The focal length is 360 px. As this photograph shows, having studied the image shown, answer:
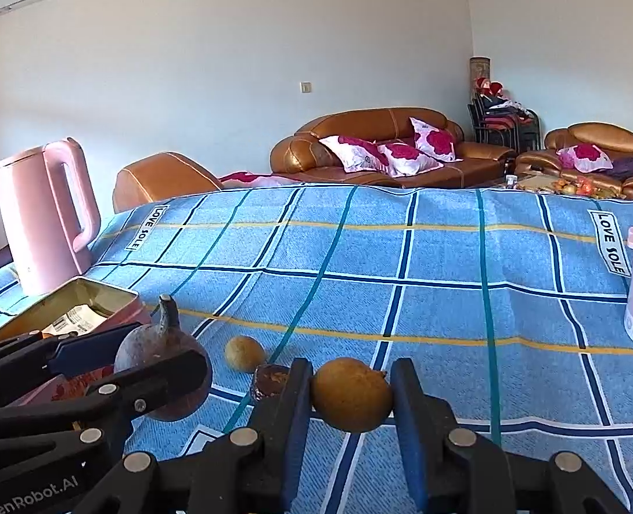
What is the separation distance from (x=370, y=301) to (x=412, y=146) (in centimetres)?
280.6

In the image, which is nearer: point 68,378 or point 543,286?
point 68,378

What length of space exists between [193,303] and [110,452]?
0.273 m

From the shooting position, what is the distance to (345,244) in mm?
380

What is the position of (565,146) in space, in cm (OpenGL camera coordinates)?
(239.8, 113.2, -274.4)

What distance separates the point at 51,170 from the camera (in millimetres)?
407

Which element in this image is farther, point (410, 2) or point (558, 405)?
point (410, 2)

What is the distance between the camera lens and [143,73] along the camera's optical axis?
6.448ft

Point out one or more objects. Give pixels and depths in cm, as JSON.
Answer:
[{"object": "brown fruit", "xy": [352, 395], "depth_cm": 10.1}]

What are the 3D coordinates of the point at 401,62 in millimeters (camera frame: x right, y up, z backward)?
(801, 1956, -3106)

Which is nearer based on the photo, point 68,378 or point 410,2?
point 68,378

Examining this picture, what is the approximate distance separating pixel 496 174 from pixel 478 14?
2.411 m

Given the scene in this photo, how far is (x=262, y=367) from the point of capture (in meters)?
0.201

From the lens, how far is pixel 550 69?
2927 millimetres

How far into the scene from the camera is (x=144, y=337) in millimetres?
146

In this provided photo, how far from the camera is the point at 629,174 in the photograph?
6.869 feet

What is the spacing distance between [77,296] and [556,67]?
438.7 centimetres

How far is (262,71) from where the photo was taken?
2.433 meters
